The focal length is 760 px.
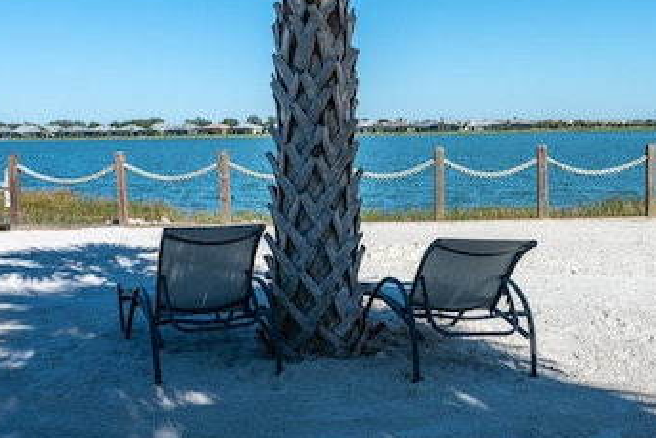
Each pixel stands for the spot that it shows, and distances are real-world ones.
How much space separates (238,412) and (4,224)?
32.2 ft

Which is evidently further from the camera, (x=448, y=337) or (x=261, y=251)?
(x=261, y=251)

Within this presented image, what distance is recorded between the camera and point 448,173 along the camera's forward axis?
37.7 metres

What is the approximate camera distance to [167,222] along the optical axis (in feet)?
46.2

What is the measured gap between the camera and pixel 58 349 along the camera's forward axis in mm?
5450

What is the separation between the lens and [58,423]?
4.13 metres

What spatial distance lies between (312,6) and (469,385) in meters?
2.40

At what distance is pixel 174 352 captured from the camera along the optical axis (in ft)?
17.5

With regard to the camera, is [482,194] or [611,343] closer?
[611,343]

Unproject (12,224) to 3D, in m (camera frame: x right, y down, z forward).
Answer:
(-4.93, 0.05, 12.70)

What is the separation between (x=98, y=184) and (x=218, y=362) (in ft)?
111

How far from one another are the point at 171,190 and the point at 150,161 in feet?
86.8

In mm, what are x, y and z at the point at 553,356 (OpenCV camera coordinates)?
(1463, 889, 4922)

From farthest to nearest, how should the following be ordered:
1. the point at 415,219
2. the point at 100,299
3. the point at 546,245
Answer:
the point at 415,219 → the point at 546,245 → the point at 100,299

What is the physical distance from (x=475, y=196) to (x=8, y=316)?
18265mm

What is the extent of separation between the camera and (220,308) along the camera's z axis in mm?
5195

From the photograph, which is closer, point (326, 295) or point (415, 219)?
point (326, 295)

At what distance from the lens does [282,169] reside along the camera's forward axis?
15.6 ft

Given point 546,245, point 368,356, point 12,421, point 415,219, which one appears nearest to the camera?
point 12,421

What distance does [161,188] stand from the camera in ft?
107

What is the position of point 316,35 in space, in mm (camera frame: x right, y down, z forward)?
(-67, -1100, 4528)

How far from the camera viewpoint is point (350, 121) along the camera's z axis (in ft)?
15.5

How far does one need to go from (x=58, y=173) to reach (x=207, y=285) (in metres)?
39.0
